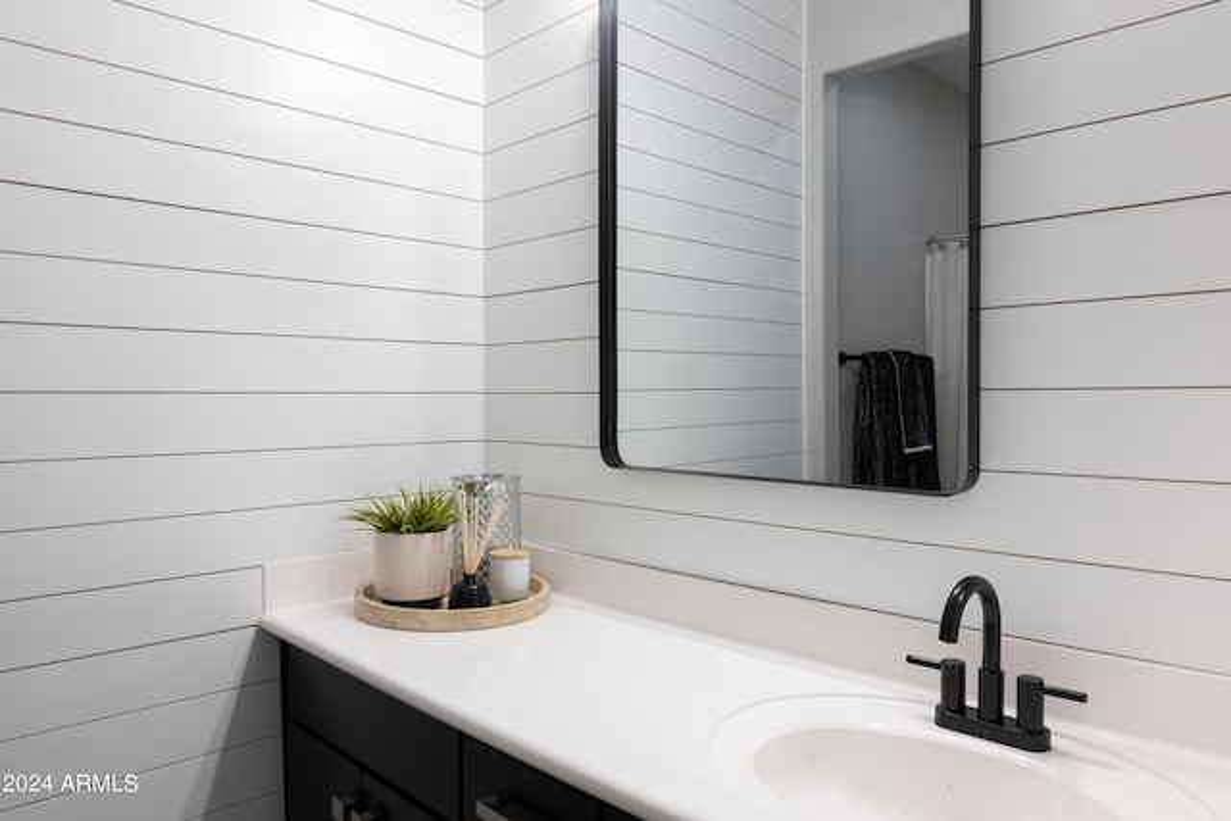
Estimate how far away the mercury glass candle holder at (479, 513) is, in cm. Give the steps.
Edges: (485, 472), (487, 581)
Physical span ≈ 20.6 cm
Apparent span = √((487 - 485)² + (581 - 472)²) = 109 px
Focal length ≈ 850 px
Depth = focal length × physical span / apparent span = 850 × 20.6 / 109 = 160.6 cm
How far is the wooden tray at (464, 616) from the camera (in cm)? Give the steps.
Edges: (353, 610), (551, 599)
Physical span ≈ 34.0 cm
Apparent span = √((551 - 353)² + (610 - 599)²) = 198 px
Depth = focal length × physical span / apparent span = 850 × 34.0 / 198 = 146.0 cm
